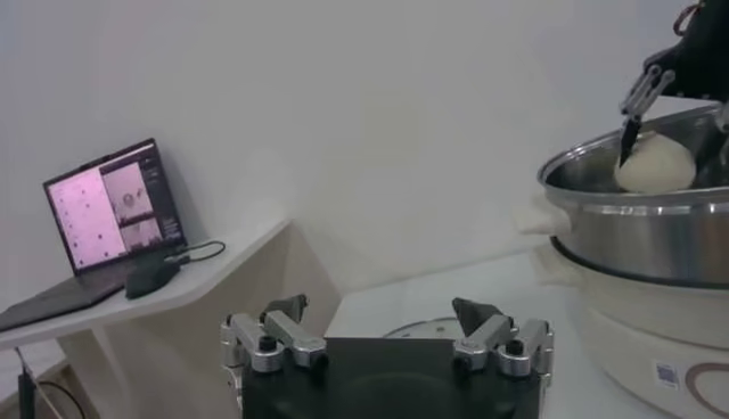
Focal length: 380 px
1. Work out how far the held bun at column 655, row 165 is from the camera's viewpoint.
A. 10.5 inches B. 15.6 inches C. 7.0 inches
B. 15.6 inches
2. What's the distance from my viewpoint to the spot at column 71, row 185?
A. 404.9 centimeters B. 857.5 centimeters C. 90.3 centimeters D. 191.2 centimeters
C. 90.3 centimeters
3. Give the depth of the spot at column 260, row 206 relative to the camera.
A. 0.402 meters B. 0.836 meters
B. 0.836 meters
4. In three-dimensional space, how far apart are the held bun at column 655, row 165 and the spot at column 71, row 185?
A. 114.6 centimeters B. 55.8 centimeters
A. 114.6 centimeters
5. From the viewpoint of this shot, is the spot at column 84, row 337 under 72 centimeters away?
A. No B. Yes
A. No
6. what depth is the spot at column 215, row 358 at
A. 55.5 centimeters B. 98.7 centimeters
B. 98.7 centimeters
